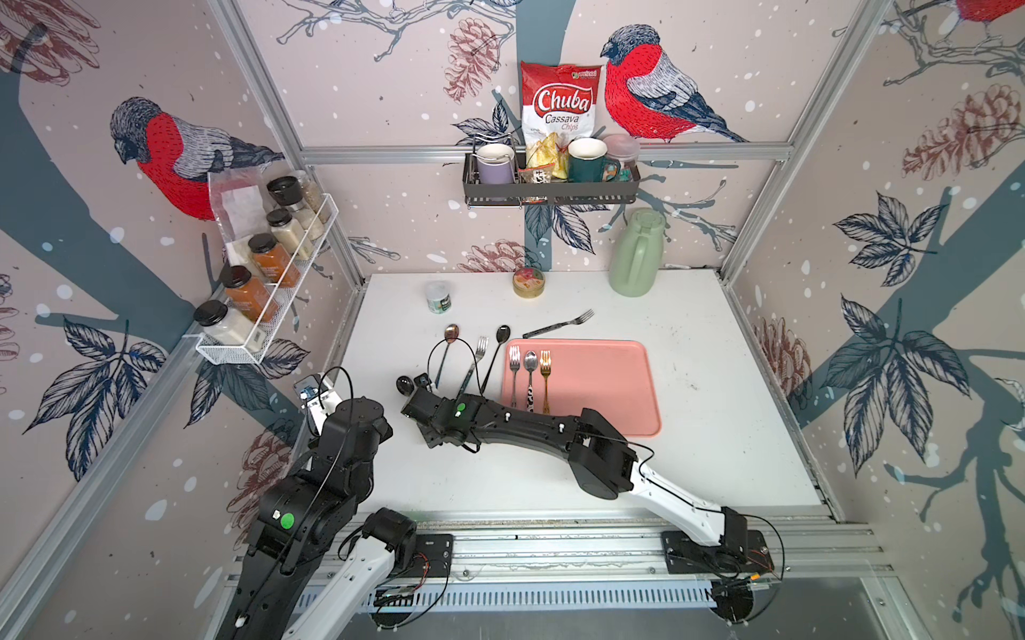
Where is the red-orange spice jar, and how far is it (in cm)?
(274, 263), 72.2 cm
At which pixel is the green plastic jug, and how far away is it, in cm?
(634, 265), 102.8 cm
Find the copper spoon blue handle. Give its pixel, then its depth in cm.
(451, 333), 108.2 cm
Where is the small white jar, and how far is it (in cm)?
(438, 293), 111.1 cm
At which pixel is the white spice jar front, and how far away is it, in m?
(221, 324), 0.608 m
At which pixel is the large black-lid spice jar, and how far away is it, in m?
(286, 190), 0.796 m
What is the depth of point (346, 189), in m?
1.03
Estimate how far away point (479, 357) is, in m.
1.05
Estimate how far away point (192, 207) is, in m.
0.66
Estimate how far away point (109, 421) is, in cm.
52.9
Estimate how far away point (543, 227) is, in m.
1.18
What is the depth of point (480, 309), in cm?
114.6
